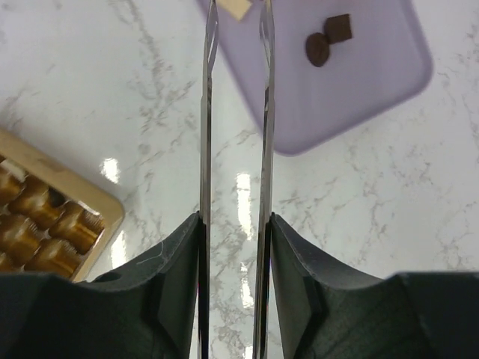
Were the photo reflected across its vertical midline, where would the dark square end up, left or right?
Left.
In a list sorted by decreasing x-coordinate, would an object exactly at the image centre come before or after the dark square?
After.
